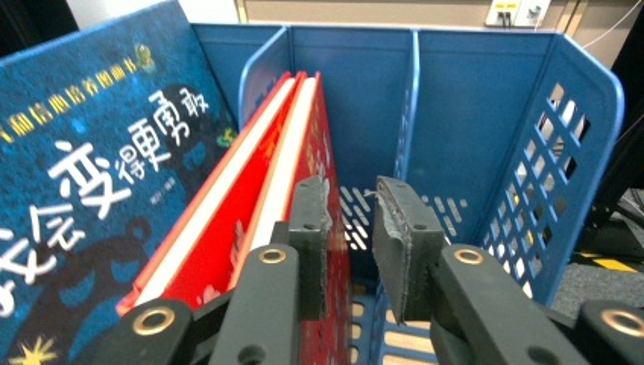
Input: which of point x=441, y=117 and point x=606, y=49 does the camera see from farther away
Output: point x=606, y=49
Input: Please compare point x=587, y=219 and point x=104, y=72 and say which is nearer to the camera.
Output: point x=104, y=72
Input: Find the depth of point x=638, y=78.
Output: about 874 millimeters
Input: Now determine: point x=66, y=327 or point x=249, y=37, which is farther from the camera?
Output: point x=249, y=37
